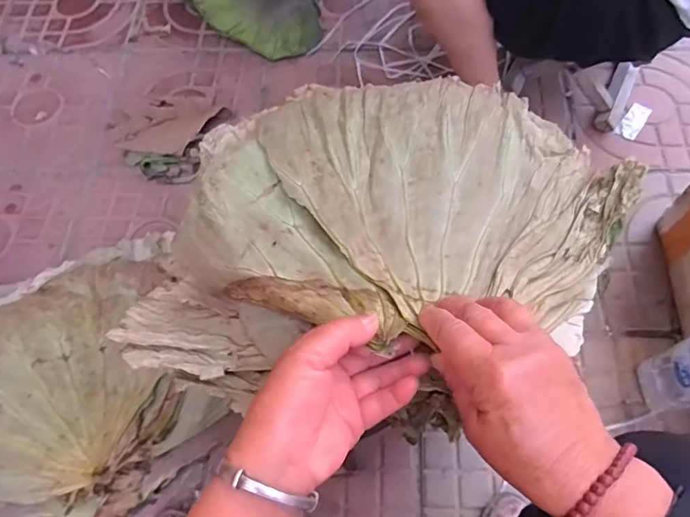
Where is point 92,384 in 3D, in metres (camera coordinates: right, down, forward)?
(-0.323, 0.163, 0.655)

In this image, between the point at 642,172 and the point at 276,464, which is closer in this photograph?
the point at 276,464

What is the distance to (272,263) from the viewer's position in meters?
0.39

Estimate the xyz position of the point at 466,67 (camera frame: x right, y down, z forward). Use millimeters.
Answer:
(186, -292, 735)

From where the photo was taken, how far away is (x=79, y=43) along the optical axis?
116.5cm

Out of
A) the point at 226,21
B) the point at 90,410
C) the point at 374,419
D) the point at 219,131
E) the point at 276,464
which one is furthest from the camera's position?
the point at 226,21

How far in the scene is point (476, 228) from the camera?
0.42 meters

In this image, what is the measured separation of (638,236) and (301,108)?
670mm

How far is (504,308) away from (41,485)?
0.58 m

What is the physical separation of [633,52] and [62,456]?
965 mm

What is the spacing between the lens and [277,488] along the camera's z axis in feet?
0.89

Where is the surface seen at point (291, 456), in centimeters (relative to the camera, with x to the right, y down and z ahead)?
(-2.9, 11.1, 27.8)

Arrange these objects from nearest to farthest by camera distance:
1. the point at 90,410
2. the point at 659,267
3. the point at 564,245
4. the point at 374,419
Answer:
1. the point at 374,419
2. the point at 564,245
3. the point at 90,410
4. the point at 659,267

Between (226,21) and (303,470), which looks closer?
(303,470)

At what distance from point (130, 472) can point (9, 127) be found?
0.79 m

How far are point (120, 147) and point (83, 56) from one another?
32.2cm

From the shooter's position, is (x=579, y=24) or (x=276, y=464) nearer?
(x=276, y=464)

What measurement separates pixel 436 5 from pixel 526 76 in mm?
407

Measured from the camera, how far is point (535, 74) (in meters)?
0.99

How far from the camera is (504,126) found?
467mm

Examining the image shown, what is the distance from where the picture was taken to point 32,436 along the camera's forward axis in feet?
2.08

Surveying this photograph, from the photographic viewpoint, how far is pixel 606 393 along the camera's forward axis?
74.0 centimetres

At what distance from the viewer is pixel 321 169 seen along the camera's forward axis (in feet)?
1.48
